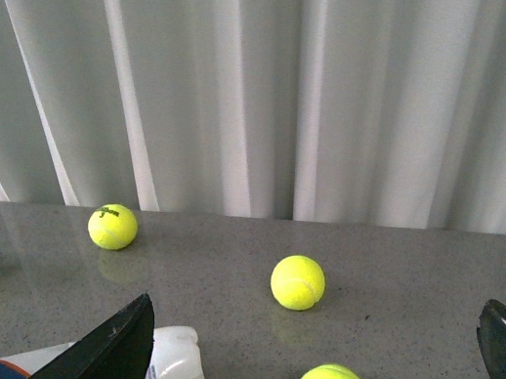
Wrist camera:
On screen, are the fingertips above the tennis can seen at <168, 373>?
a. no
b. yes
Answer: b.
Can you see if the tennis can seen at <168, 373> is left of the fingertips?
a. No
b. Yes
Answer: b.
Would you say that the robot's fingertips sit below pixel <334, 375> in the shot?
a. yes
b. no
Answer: b.
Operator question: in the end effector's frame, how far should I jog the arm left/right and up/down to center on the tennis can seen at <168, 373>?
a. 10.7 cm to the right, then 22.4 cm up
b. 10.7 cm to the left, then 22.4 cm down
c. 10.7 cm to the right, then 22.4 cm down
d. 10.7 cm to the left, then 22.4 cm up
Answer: b.
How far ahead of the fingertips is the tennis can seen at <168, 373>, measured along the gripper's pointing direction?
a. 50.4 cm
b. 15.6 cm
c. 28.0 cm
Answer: b.
